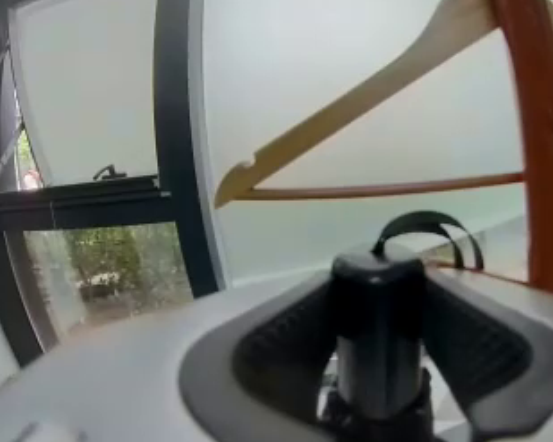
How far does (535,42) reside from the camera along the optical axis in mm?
78

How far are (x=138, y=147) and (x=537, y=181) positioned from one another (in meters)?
1.01

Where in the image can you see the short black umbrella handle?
[378,346]

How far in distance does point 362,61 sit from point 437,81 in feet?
0.90

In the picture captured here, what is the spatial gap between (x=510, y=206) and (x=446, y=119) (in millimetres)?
454

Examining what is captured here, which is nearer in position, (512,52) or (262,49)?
(512,52)

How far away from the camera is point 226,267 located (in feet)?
2.86

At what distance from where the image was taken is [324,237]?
0.86 m

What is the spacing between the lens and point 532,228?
11.7 centimetres

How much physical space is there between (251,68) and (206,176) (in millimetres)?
345

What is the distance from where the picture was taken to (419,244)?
814 millimetres

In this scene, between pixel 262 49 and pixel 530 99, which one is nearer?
pixel 530 99

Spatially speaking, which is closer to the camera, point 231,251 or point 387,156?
point 387,156

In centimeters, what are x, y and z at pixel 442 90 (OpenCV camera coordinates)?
(53.8, -41.8, 69.9)

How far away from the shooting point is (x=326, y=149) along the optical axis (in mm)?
791

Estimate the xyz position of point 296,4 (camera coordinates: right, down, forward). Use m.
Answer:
(0.017, -0.669, 0.683)

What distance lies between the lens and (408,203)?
80.7cm

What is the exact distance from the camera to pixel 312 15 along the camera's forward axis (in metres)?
0.69
